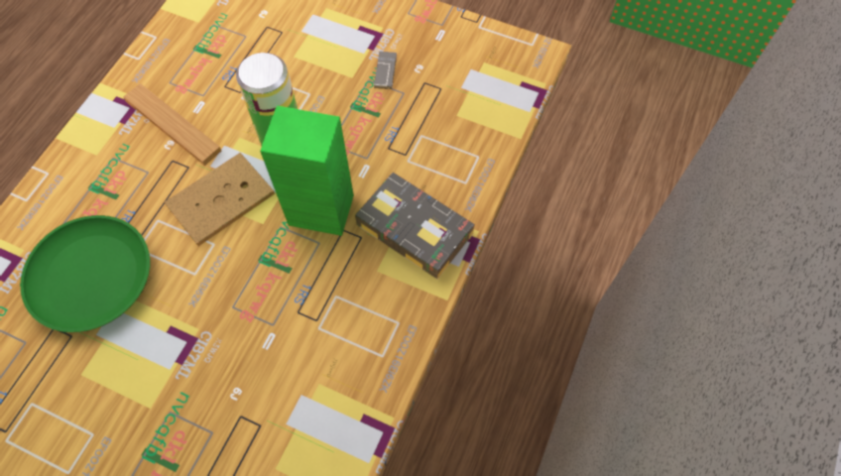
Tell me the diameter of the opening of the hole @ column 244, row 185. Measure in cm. Approximately 1.0 centimetres.
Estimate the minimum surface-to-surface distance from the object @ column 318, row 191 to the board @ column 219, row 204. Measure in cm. Approximately 2.7 centimetres.
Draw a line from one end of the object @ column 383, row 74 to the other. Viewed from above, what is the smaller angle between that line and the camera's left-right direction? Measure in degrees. Approximately 84 deg.
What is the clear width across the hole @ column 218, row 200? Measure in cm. Approximately 1.3 centimetres.
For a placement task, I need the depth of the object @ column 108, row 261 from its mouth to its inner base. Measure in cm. Approximately 1.3 centimetres.
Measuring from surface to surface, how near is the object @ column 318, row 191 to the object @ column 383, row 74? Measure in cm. Approximately 15.5 centimetres.
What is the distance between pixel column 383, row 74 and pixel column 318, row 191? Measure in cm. Approximately 24.3 centimetres.
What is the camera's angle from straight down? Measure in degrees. Approximately 26 deg.
